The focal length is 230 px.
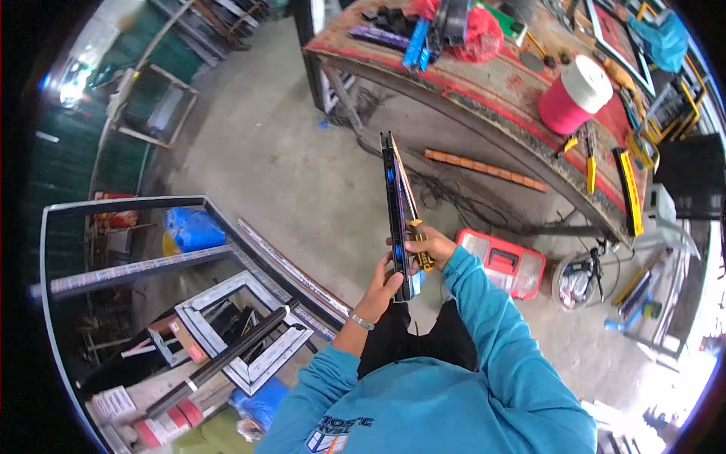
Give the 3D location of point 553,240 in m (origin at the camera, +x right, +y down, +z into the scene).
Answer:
(0.978, 0.101, 1.086)

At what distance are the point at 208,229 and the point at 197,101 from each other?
1440 millimetres

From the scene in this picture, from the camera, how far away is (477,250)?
3.220ft

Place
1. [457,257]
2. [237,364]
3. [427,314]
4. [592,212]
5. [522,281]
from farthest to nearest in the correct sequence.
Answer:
1. [427,314]
2. [522,281]
3. [237,364]
4. [592,212]
5. [457,257]

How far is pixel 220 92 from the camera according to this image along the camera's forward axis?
146.0 cm

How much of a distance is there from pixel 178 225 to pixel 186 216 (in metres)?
0.132

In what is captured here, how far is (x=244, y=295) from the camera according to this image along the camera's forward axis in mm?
2036

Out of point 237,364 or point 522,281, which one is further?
point 522,281

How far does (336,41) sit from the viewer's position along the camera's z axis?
0.537 metres

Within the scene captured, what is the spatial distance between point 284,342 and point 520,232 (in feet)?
4.545

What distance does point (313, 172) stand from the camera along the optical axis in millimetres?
1314

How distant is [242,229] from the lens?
1.306 metres

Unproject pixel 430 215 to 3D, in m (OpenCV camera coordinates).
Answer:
(0.245, -0.043, 1.240)

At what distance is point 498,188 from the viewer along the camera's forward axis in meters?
1.180

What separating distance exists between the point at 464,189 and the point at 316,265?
0.922 meters

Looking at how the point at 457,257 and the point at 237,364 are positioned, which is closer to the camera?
the point at 457,257

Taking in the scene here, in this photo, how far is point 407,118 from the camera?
1.256 meters

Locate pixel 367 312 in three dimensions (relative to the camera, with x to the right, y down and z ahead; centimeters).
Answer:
(-3.1, 16.1, 39.8)

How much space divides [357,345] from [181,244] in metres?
1.215

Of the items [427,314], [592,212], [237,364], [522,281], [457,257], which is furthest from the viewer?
[427,314]

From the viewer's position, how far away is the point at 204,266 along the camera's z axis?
1172 mm

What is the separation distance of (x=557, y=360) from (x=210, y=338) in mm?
2021
